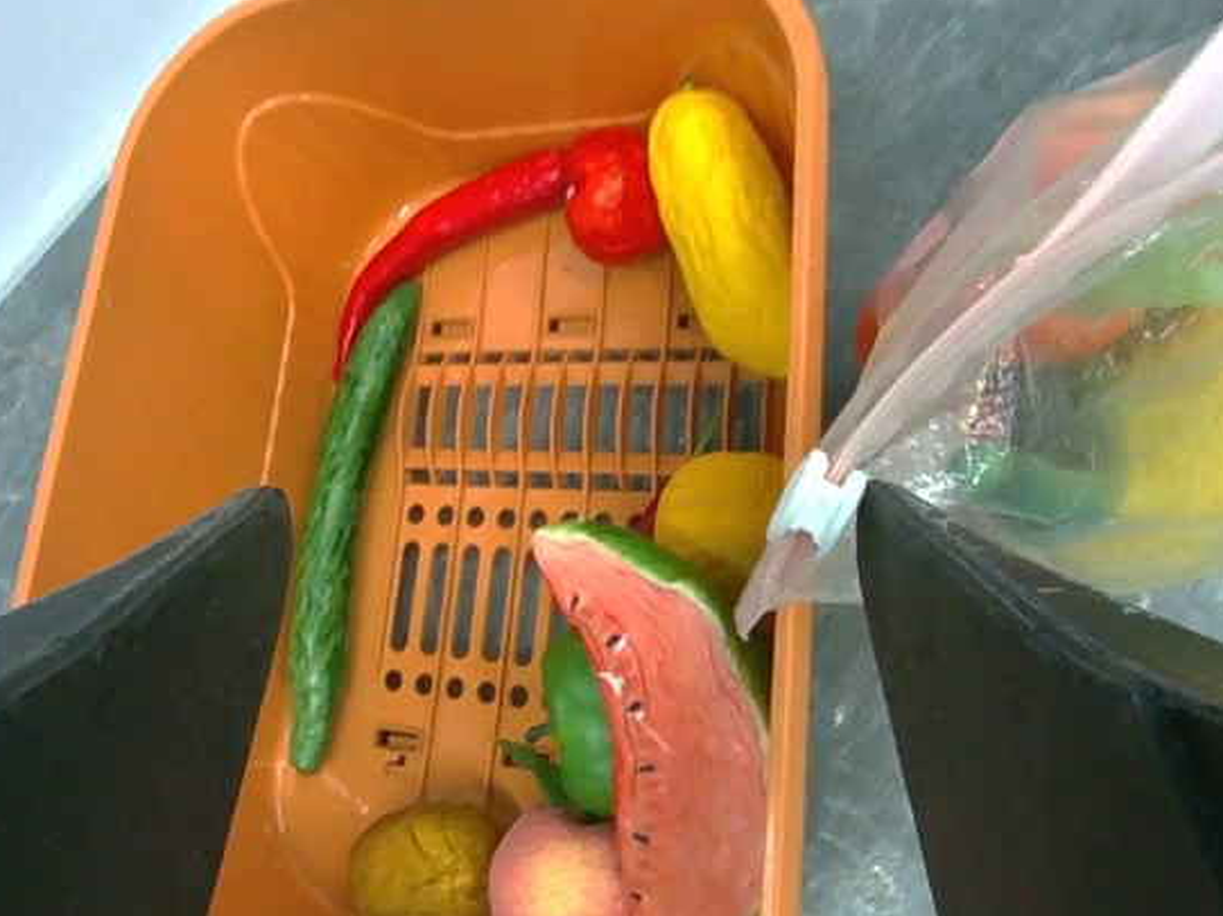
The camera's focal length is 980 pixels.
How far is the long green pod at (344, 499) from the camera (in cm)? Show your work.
Physical size ≈ 21.4 cm
Edge pixels: (292, 761), (384, 300)
Size in pixels = √((384 - 292)² + (761 - 300)²) = 470 px
Distance from the camera = focal length × physical size / size in pixels = 980 × 21.4 / 470 = 44.6 cm
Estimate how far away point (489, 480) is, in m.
0.460
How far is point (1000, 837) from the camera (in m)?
0.098
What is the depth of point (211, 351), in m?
0.422
